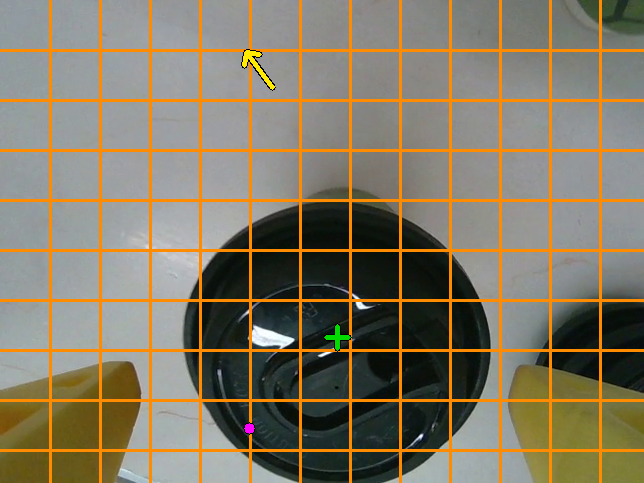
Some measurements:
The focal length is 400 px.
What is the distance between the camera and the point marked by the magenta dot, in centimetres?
11.1
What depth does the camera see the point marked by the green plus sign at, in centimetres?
9.6
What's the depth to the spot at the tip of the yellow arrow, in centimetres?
19.2
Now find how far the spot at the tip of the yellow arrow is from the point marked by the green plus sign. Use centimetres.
15.6
